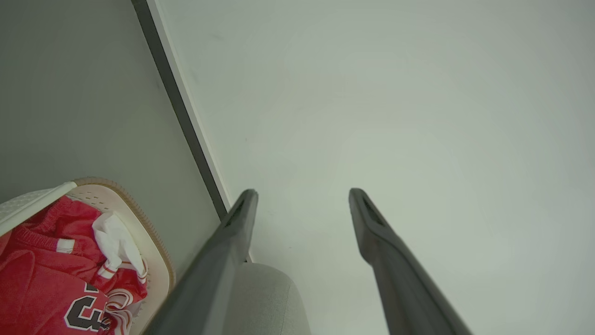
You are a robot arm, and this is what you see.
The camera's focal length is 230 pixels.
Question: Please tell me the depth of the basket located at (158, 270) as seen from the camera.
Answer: 18 in.

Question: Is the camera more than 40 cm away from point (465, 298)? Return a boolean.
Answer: True

